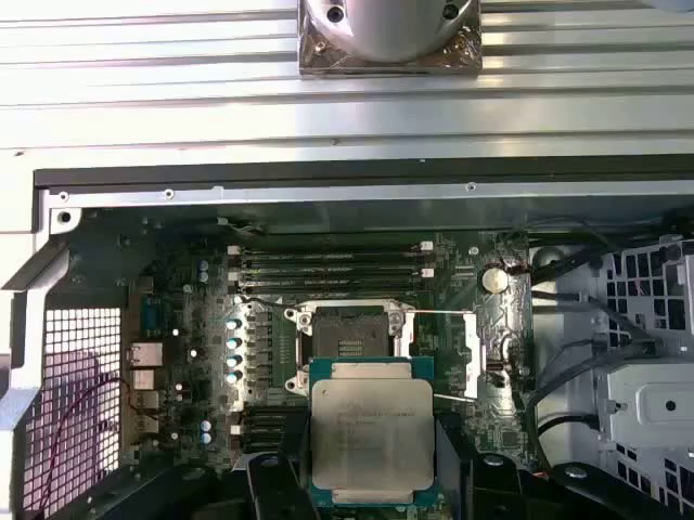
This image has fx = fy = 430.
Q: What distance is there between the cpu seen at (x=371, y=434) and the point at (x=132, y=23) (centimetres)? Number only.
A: 40.8
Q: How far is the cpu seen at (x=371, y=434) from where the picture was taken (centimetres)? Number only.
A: 15.1
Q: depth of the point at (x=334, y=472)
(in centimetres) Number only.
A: 15.0
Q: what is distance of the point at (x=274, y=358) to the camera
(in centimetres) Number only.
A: 33.6
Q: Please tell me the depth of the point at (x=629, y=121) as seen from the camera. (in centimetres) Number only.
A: 36.1
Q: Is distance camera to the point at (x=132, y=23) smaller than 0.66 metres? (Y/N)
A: Y
